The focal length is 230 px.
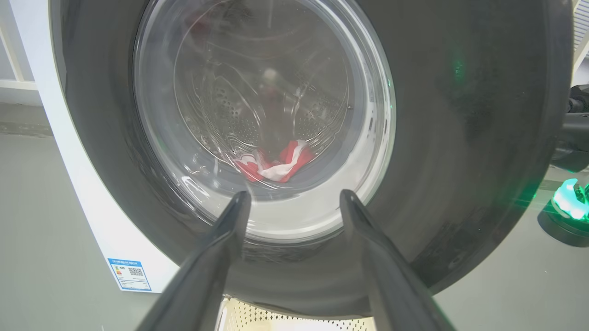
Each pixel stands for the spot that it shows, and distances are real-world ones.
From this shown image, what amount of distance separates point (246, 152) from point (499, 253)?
1.037 m

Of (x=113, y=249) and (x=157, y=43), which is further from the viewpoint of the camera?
(x=113, y=249)

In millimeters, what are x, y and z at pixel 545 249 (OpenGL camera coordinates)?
(1059, -303, -889)

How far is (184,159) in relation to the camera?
0.358 meters

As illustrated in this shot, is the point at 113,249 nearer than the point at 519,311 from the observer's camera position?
Yes

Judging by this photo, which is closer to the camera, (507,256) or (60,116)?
(60,116)

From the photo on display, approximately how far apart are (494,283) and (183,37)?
1.060 metres

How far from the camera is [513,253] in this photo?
852 millimetres

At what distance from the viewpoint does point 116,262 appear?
459 millimetres

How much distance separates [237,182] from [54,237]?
0.685m

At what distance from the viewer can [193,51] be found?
31.3cm

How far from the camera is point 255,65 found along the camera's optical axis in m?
0.344

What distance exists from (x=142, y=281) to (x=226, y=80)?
0.479 meters

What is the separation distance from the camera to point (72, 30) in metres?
0.218

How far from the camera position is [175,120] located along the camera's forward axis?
345mm

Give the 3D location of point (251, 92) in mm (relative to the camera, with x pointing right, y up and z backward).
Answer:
(-72, 142, -368)

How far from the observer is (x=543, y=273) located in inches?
30.49
